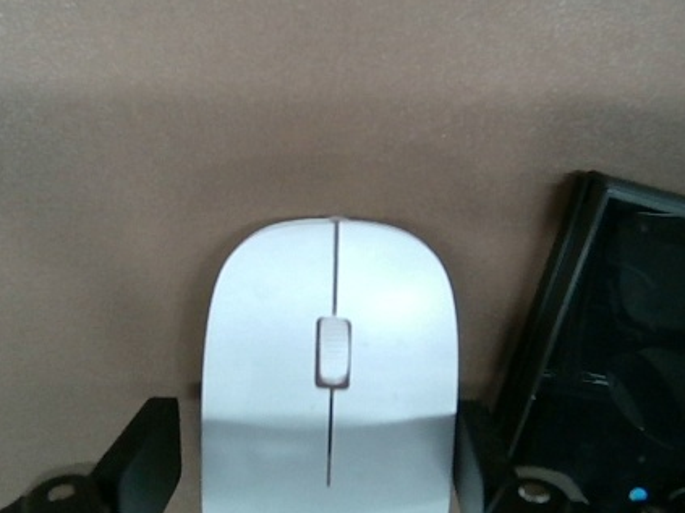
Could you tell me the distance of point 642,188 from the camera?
0.138 m

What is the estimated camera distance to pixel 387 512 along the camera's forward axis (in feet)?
0.490

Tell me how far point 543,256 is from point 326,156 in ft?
0.191

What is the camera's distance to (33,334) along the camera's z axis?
15.4 centimetres

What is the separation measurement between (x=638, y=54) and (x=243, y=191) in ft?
0.317

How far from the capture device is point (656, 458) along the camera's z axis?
15.4cm

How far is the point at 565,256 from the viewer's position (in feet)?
0.472

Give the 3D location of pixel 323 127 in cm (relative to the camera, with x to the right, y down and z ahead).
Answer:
(-0.4, -3.0, 14.2)

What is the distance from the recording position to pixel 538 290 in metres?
0.153

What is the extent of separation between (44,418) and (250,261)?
0.070m

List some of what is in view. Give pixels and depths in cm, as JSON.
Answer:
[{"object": "white mouse", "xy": [329, 416], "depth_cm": 14.4}]

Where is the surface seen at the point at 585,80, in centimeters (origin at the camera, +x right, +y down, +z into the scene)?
(5.6, -4.1, 14.1)

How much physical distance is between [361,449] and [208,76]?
0.091 metres

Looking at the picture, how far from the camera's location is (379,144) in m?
0.144

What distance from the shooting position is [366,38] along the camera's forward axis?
0.137m
